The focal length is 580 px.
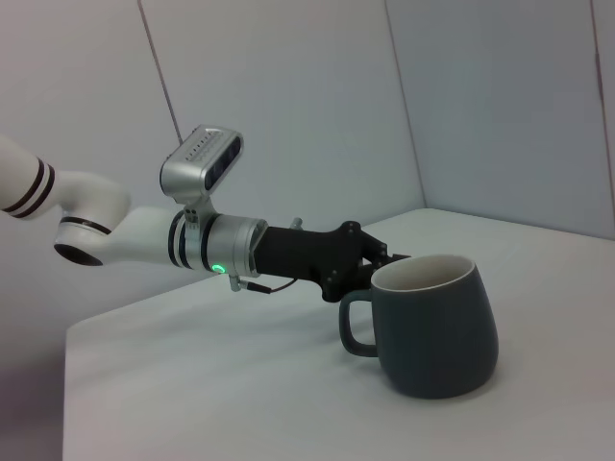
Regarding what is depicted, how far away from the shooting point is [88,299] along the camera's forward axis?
843 mm

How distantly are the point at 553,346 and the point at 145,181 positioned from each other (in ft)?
2.003

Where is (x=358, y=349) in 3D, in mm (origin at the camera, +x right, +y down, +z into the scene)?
(39, 103, 509)

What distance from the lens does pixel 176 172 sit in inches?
20.82

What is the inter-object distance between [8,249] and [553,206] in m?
0.717

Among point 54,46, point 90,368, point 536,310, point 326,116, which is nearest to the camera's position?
point 536,310

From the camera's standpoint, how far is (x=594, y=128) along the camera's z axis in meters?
0.637

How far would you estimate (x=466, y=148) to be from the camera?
856mm

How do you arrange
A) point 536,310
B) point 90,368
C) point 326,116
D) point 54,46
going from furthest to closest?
point 326,116, point 54,46, point 90,368, point 536,310

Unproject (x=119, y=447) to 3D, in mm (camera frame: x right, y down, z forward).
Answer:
(-156, 173, 471)

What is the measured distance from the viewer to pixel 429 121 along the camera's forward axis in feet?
3.043

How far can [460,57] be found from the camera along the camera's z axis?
80.7 centimetres

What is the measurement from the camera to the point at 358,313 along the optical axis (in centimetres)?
62.7

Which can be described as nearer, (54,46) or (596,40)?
(596,40)

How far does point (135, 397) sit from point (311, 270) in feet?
0.668

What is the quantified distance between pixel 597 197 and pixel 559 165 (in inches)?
2.39

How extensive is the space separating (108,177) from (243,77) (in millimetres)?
249

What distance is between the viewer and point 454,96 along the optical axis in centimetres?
84.8

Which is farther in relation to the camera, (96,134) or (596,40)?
(96,134)

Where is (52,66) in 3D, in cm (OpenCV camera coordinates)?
(-35.4, -22.4, 79.5)

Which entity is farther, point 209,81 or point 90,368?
point 209,81

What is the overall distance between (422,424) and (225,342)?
281 millimetres

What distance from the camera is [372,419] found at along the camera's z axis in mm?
429
